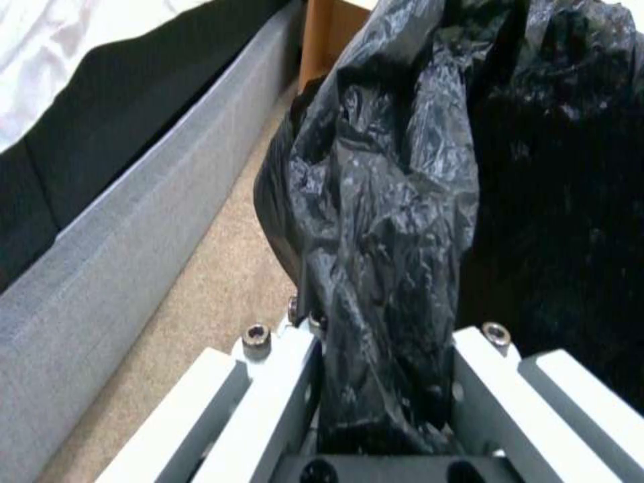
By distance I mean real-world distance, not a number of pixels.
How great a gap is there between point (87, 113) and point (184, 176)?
0.165 meters

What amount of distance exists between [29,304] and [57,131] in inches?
5.19

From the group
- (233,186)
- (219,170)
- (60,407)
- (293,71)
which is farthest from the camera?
(293,71)

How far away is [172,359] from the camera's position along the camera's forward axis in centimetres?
50.6

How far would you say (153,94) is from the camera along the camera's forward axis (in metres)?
0.466

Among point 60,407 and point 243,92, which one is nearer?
point 60,407

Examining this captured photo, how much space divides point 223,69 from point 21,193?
0.443 m

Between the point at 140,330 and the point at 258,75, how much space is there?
0.471 metres

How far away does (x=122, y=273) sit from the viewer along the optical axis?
429 mm

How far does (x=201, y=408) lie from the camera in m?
0.081

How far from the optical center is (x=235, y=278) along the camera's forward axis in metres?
0.619

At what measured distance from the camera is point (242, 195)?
2.478ft

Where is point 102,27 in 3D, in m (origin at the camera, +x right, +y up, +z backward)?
(-0.198, 0.145, -0.293)

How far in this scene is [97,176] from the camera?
1.307 feet

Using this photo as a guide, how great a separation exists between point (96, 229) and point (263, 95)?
1.735 feet

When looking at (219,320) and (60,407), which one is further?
(219,320)

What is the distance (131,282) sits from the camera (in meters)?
0.455

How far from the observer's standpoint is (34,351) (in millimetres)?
328

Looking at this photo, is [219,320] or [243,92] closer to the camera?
[219,320]

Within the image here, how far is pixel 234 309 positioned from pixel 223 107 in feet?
0.926

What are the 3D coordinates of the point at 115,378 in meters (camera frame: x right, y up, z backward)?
(-0.301, -0.148, -0.473)

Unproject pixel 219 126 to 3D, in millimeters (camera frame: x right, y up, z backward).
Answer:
(-187, 156, -592)

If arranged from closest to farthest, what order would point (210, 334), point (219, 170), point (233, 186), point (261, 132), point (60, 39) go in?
point (60, 39) < point (210, 334) < point (219, 170) < point (233, 186) < point (261, 132)
